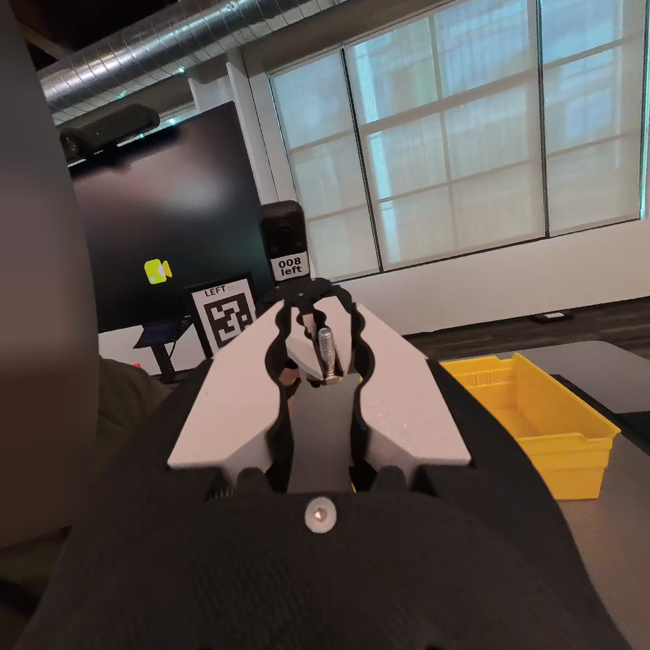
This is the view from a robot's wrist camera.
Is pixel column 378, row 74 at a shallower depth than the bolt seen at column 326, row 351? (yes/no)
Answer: No.
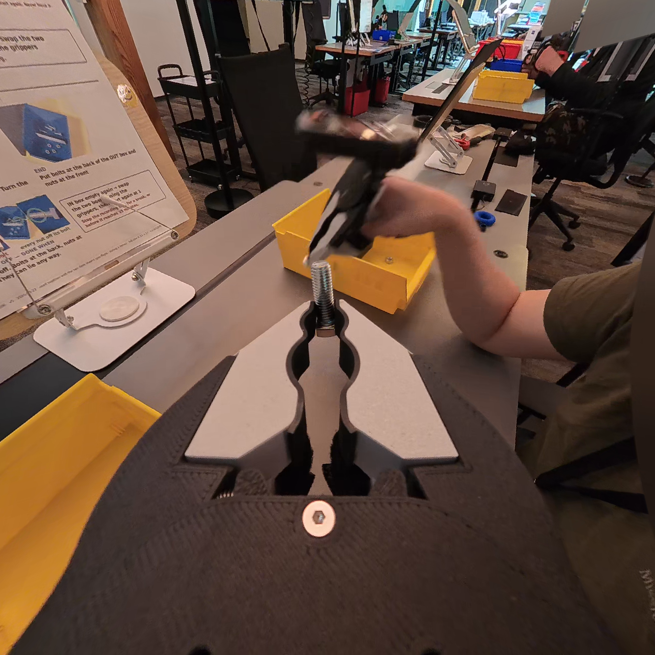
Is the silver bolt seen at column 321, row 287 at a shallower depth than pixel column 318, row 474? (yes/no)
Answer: Yes.
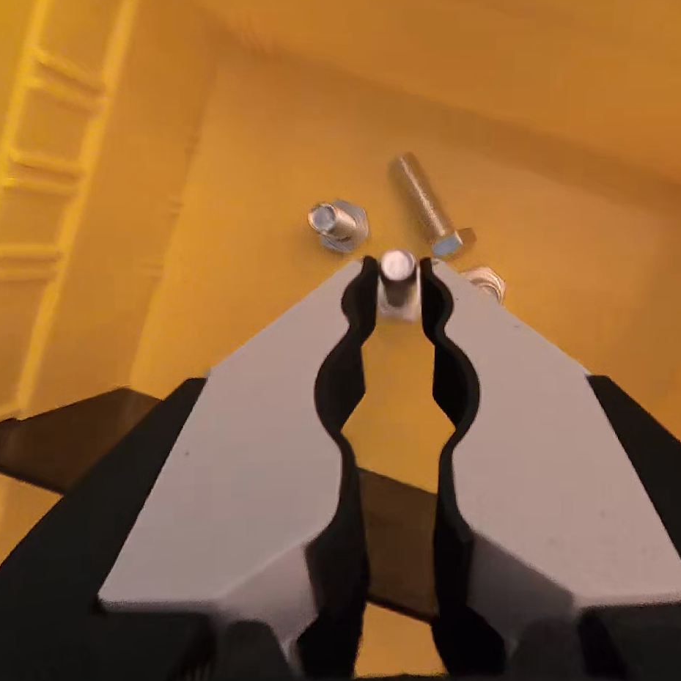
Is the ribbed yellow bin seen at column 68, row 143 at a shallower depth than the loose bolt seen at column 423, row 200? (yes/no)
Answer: Yes.
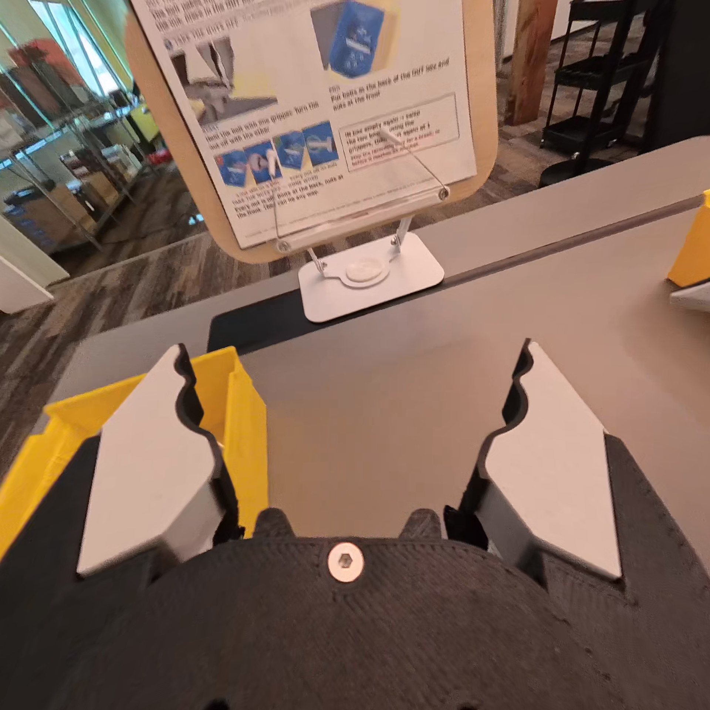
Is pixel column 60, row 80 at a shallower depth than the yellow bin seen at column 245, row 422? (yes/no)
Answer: No.
